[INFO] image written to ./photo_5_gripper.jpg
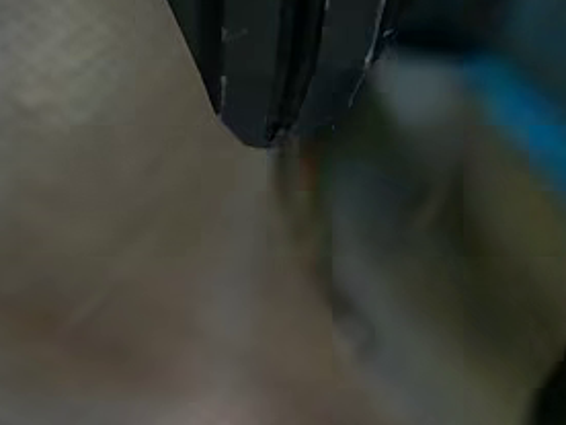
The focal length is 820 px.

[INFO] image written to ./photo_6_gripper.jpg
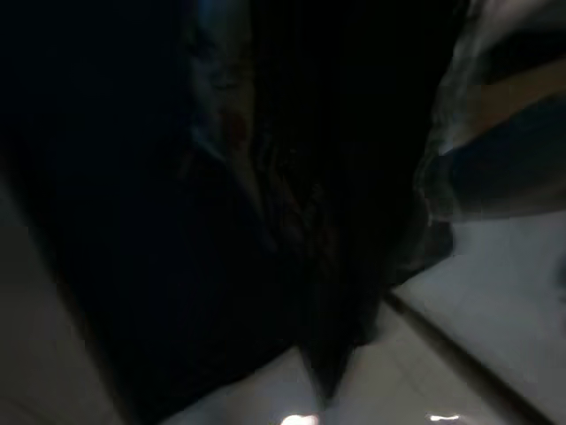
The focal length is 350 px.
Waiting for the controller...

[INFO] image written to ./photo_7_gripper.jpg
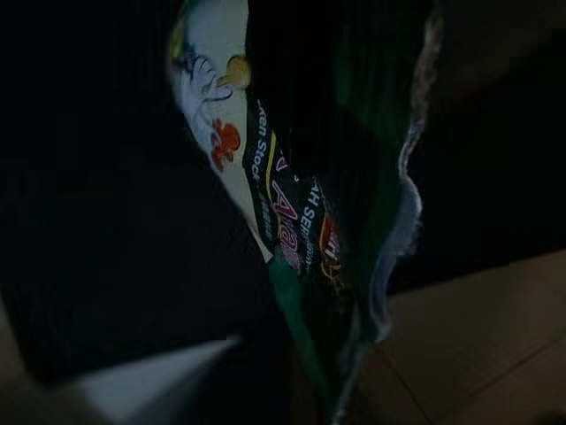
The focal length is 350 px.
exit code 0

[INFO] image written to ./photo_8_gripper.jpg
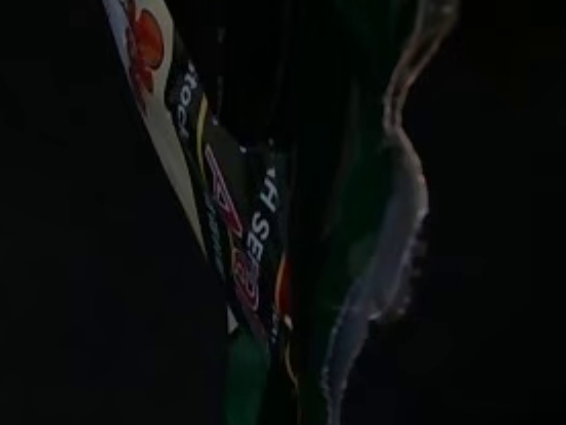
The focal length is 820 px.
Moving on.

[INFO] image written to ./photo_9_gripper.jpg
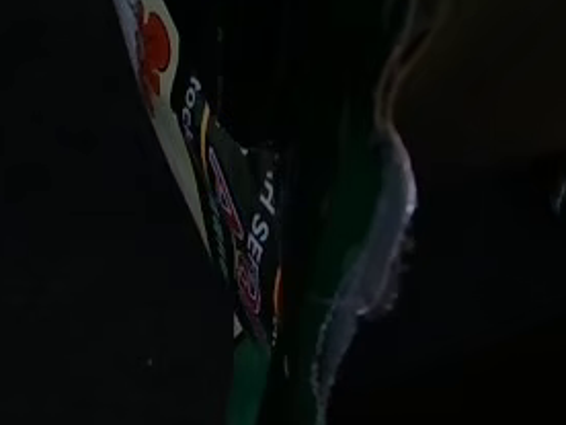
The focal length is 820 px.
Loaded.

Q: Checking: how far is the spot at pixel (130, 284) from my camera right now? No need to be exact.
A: The spot at pixel (130, 284) is at a depth of 61 centimetres.
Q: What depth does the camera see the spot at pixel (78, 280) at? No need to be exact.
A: The depth of the spot at pixel (78, 280) is 61 centimetres.
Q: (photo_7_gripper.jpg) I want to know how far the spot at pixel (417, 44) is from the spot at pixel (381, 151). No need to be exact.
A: A straight line from the spot at pixel (417, 44) to the spot at pixel (381, 151) would be 2 centimetres long.
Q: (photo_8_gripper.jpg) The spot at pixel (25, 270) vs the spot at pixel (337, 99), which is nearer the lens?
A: Depth-wise, of the spot at pixel (25, 270) and the spot at pixel (337, 99), the nearer is the spot at pixel (337, 99).
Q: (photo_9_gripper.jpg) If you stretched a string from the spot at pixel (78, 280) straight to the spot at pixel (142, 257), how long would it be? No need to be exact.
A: The segment joining the spot at pixel (78, 280) and the spot at pixel (142, 257) has a length of 5 centimetres.
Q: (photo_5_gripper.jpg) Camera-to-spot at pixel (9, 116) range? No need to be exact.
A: Measured from the camera, the spot at pixel (9, 116) is 15 centimetres away.
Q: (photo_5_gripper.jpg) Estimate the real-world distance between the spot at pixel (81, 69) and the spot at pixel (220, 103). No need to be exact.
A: A string stretched from the spot at pixel (81, 69) to the spot at pixel (220, 103) would measure 7 centimetres.
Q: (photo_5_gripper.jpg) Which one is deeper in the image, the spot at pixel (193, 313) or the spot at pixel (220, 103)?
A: Of the spot at pixel (220, 103) and the spot at pixel (193, 313), the more distant from the viewpoint is the spot at pixel (193, 313).
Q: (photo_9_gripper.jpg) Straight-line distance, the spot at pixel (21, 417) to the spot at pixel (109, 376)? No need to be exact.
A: The spot at pixel (21, 417) and the spot at pixel (109, 376) sit about 8 centimetres from each other.
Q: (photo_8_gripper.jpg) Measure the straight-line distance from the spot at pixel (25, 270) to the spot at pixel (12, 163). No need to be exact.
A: The spot at pixel (12, 163) lies at a distance from the spot at pixel (25, 270) of about 9 centimetres.
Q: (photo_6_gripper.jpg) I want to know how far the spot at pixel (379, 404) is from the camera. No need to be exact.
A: The depth of the spot at pixel (379, 404) is 92 centimetres.
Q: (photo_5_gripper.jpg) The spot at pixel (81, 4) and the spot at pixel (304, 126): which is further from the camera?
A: From the camera's viewpoint, the farther of the spot at pixel (81, 4) and the spot at pixel (304, 126) is the spot at pixel (81, 4).
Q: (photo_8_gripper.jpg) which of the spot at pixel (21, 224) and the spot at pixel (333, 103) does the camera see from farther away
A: Comparing the spot at pixel (333, 103) and the spot at pixel (21, 224), the more distant object is the spot at pixel (21, 224).
